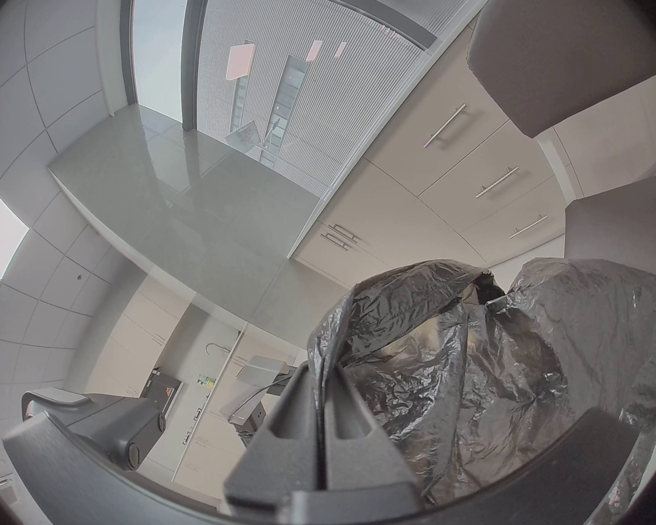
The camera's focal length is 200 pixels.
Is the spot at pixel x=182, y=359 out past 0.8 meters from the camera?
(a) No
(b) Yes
(b)

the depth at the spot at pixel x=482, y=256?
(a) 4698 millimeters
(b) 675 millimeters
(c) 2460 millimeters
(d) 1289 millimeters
(b)

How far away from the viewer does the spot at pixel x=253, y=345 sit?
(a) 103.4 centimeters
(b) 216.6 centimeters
(b)

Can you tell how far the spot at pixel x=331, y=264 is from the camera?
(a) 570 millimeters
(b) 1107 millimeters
(b)

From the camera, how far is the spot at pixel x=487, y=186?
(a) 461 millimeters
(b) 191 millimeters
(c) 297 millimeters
(a)

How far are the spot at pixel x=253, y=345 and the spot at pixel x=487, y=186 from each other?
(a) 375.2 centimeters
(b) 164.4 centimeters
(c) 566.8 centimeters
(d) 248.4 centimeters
(d)

